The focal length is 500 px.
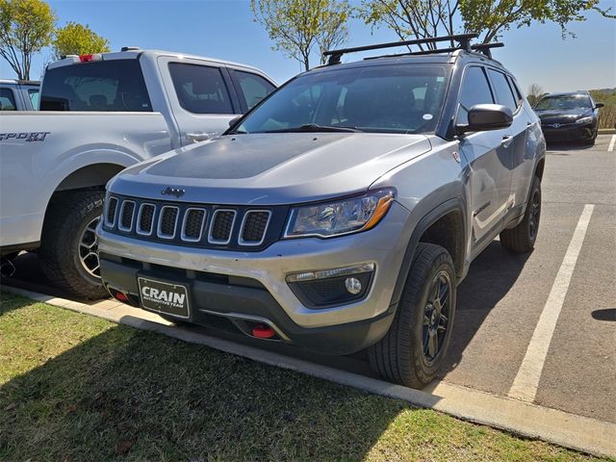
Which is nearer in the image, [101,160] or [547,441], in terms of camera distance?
[547,441]

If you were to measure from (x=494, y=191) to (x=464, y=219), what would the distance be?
0.78 meters

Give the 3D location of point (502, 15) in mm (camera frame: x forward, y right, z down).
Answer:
(17344, 6720, -7417)

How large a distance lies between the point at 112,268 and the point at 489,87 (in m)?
3.16

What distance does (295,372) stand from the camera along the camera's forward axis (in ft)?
9.11

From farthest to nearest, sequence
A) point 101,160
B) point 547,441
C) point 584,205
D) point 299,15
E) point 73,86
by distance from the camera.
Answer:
point 299,15, point 584,205, point 73,86, point 101,160, point 547,441

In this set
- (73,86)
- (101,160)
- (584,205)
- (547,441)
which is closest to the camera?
(547,441)

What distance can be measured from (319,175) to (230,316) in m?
0.75

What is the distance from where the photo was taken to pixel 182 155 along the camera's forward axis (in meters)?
3.01

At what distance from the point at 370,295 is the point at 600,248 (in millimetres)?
4151

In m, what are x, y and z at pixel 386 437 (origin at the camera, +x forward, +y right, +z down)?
(2.28, 0.35, 0.93)

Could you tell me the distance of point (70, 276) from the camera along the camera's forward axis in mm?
3988

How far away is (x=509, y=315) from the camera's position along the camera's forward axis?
3795 mm

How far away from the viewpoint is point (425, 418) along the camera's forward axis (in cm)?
239

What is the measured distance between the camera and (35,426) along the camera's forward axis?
2.46m

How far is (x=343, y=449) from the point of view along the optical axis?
86.7 inches

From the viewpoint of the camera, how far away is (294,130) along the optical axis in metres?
3.33

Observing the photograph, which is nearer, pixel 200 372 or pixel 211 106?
pixel 200 372

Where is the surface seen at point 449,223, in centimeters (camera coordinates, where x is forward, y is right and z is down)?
(297, 84, -4)

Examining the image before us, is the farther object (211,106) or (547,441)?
(211,106)

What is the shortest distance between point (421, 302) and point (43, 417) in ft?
6.47

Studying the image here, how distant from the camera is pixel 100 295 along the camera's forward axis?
166 inches

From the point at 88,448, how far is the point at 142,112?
10.2 ft
